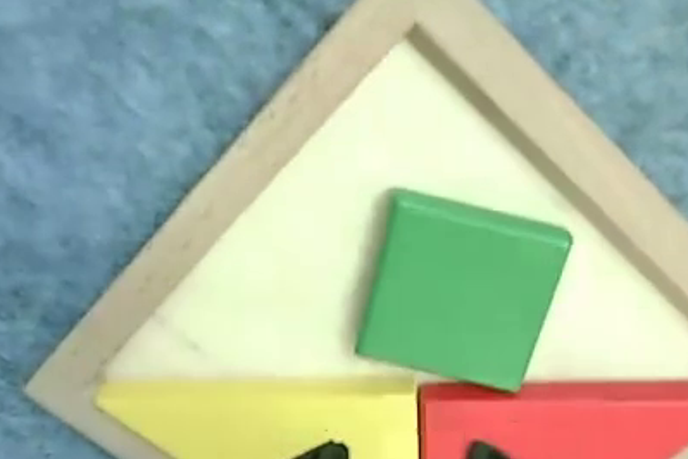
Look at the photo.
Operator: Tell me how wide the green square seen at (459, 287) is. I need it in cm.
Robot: around 3.5 cm
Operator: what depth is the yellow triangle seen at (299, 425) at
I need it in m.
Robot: around 0.165 m
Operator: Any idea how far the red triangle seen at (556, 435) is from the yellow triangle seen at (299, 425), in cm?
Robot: around 5.4 cm
